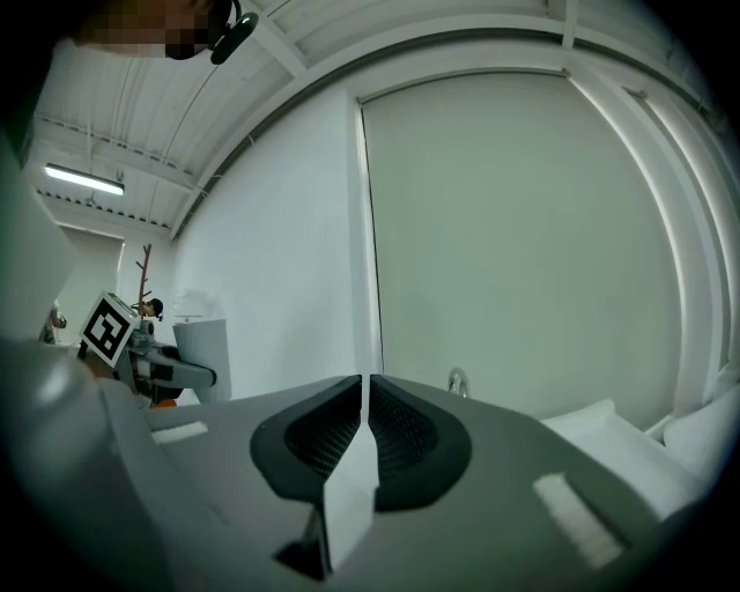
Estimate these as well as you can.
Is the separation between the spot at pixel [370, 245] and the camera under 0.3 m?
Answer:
No
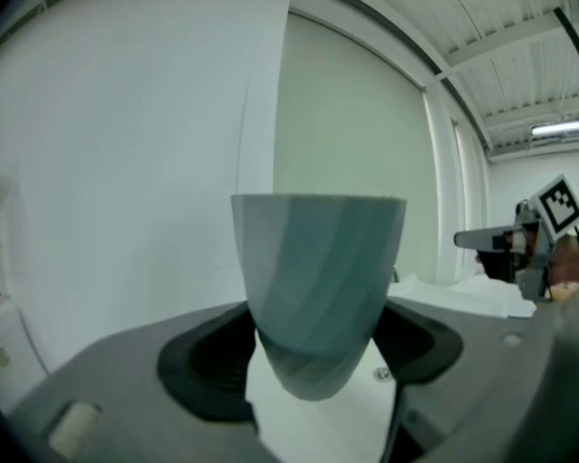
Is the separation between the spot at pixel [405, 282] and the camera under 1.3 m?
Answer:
Yes
